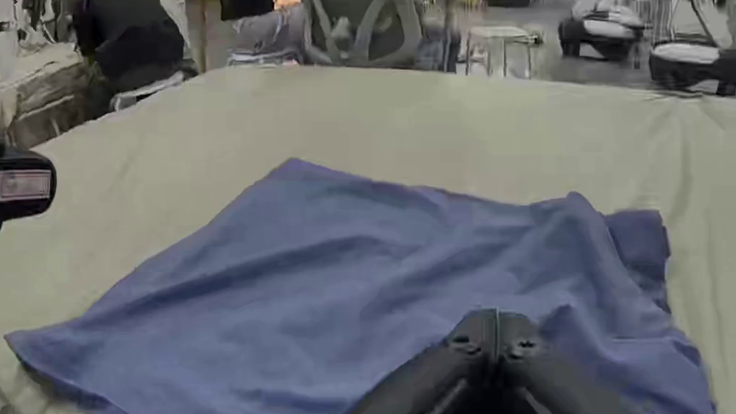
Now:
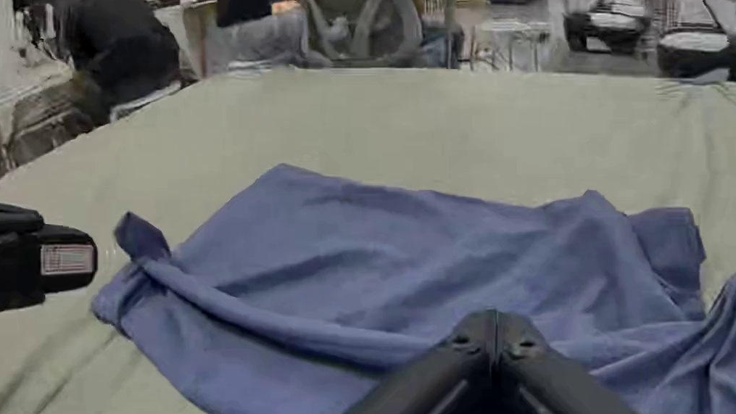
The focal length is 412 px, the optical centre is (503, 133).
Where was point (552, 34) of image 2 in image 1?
[547, 39]
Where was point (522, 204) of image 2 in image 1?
[512, 201]
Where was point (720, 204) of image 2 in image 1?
[690, 208]
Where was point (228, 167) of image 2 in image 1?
[237, 158]
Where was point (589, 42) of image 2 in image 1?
[583, 48]
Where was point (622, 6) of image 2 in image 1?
[617, 14]
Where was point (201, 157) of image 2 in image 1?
[211, 148]
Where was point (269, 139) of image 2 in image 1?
[275, 133]
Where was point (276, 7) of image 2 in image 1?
[279, 3]
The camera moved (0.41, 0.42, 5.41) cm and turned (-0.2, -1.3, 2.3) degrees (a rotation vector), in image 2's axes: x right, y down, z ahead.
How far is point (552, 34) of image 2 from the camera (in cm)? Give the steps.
Match in image 1: (547, 39)
Lens distortion: small
With the camera's turn undone = (547, 39) rotated by (0.2, 1.3, -2.3) degrees = (553, 35)
Shift in x = 553 − 552 = 1 px, too small to triangulate
Depth by eye ≈ 437.1 cm
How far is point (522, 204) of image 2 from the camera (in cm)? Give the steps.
Match in image 1: (512, 201)
Lens distortion: small
With the camera's turn undone = (512, 201) rotated by (0.2, 1.3, -2.3) degrees = (524, 199)
Shift in y = 199 − 204 = -5 px, too small to triangulate
Depth by eye ≈ 48.1 cm
